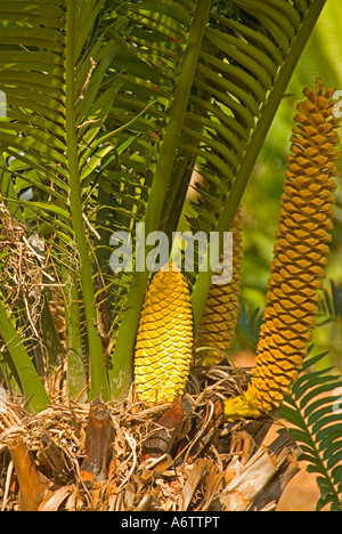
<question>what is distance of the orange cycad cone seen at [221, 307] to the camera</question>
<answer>1.63 metres</answer>
